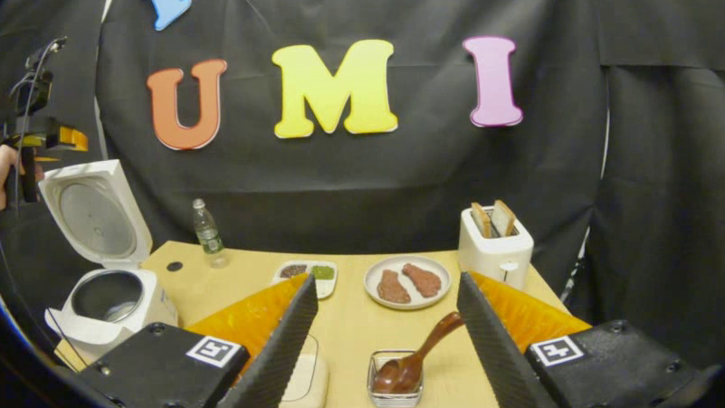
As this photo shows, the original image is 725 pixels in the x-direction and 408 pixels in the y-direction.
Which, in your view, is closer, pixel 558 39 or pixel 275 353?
pixel 275 353

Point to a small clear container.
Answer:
(394, 382)

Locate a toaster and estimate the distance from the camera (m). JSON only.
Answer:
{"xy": [496, 246], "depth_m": 0.526}

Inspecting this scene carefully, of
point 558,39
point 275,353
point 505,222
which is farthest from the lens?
point 558,39

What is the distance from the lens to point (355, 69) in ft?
2.498

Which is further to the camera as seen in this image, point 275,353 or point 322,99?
point 322,99

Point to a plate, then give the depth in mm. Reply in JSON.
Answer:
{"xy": [408, 282], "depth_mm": 677}

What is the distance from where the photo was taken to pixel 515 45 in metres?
0.686

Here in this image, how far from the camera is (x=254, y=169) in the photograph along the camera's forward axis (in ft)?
2.775

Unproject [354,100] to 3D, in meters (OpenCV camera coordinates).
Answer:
(-0.027, -0.333, 0.790)

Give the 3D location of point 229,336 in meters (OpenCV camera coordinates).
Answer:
(-0.049, 0.056, 0.089)

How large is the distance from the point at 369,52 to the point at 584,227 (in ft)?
3.491

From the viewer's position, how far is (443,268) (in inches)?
26.97

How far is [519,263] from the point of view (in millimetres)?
514

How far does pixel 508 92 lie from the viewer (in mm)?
736

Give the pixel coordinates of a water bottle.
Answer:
(208, 232)

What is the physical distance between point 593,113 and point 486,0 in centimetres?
58.1

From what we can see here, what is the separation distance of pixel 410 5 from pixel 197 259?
1.107 meters

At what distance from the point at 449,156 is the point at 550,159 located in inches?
14.56

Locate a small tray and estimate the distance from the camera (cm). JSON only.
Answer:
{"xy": [325, 289], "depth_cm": 67.0}

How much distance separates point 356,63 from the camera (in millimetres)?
756

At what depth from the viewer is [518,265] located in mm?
511
